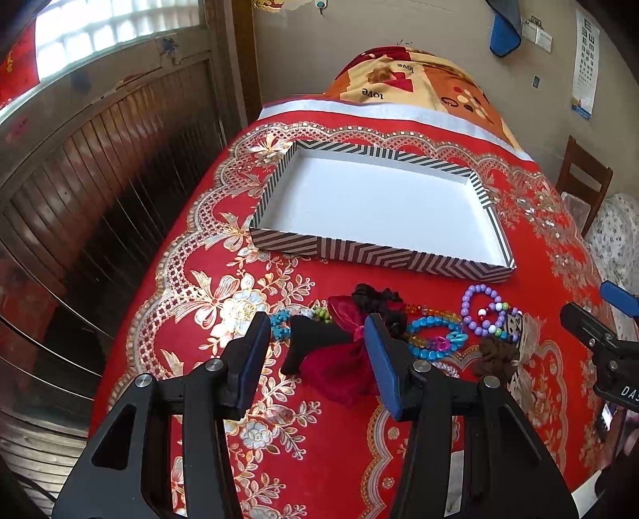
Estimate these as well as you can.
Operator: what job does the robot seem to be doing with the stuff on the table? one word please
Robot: sorting
Operator: Which is closer to where the photo was taken from, pixel (458,80) or pixel (277,458)?
Robot: pixel (277,458)
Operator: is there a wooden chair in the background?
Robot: yes, on the right
Operator: Farther one, the spot @ (340,369) or the shallow striped tray @ (362,252)?
Robot: the shallow striped tray
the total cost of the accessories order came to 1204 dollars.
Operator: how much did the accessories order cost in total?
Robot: 1204 dollars
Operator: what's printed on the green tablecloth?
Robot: the tablecloth is actually red, and it has a floral and lace-like pattern.
